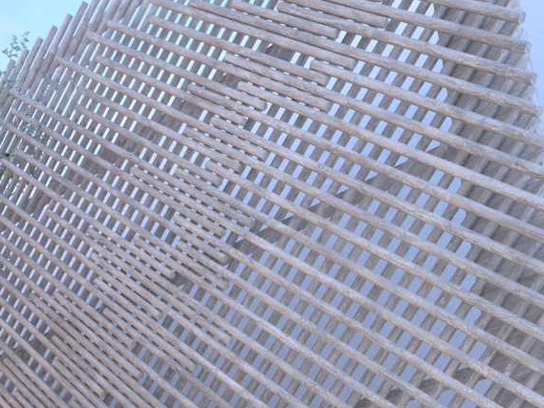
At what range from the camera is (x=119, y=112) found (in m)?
3.84

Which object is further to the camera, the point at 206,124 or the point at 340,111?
the point at 206,124

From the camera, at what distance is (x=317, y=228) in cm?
443

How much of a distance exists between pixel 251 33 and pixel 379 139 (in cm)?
87

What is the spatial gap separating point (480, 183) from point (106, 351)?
1582mm

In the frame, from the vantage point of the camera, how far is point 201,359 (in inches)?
114

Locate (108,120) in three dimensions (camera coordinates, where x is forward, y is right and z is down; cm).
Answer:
(385, -73, -34)

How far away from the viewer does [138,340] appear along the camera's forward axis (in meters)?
3.15

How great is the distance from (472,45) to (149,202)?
1.40m

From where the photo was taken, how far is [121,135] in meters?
3.77

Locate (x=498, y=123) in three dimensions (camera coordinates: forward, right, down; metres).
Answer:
(2.64, 0.68, -0.21)

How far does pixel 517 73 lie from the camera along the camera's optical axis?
2.68 m

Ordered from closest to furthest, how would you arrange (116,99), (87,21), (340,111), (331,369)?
(331,369)
(340,111)
(116,99)
(87,21)

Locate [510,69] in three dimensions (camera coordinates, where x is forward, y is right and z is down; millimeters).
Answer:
(2702, 711, -368)

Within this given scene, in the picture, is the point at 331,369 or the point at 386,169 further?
the point at 386,169

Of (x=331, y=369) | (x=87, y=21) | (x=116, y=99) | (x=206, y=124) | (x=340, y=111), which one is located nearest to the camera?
(x=331, y=369)

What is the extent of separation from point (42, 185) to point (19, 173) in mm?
228

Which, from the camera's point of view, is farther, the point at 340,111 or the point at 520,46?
the point at 340,111

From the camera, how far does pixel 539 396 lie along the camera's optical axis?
7.04 feet

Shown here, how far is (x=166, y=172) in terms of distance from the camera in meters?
3.58

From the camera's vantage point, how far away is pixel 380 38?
10.1ft

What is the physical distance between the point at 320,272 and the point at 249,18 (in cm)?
121

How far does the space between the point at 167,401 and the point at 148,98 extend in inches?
53.9
